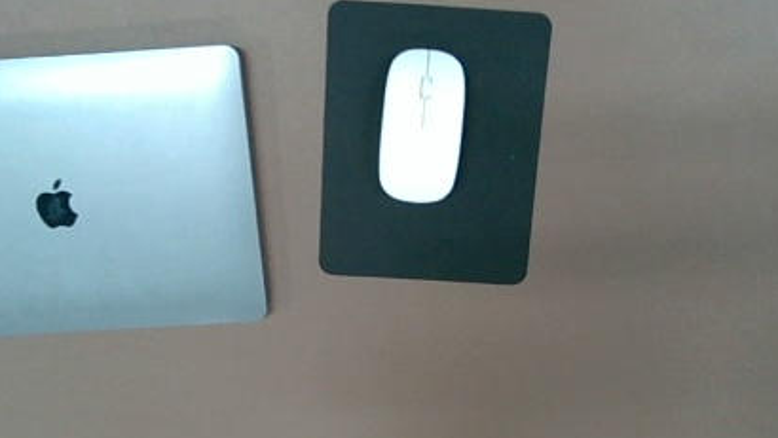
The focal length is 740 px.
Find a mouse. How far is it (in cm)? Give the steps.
Pixel: (427, 80)
Opposite edges: (415, 201), (429, 50)
Apparent size = sqrt((429 - 415)^2 + (201 - 50)^2) = 152 px
Physical size ≈ 11.0 cm
Depth = focal length * physical size / apparent size = 740 * 11.0 / 152 = 53.6 cm
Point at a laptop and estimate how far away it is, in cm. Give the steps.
Pixel: (42, 194)
Opposite edges: (36, 57), (54, 331)
Apparent size = sqrt((54 - 36)^2 + (331 - 57)^2) = 275 px
Physical size ≈ 21.4 cm
Depth = focal length * physical size / apparent size = 740 * 21.4 / 275 = 57.6 cm
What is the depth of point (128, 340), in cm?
59.4
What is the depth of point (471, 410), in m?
0.617
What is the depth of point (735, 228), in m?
0.584
